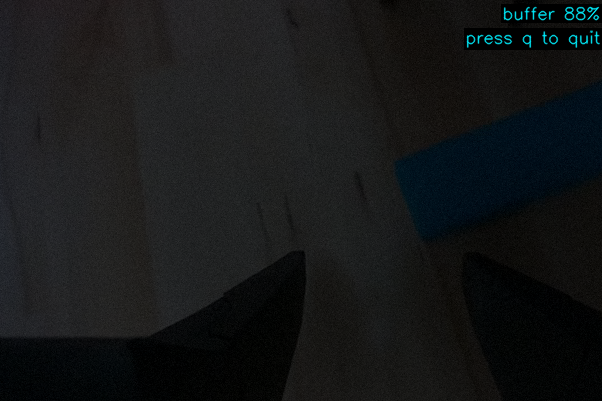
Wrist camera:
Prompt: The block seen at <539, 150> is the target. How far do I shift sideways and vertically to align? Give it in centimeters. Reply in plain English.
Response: About 4.5 cm to the right and 3.4 cm up.

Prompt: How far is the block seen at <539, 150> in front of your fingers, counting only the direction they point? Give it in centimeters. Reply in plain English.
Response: Roughly 1.0 cm.

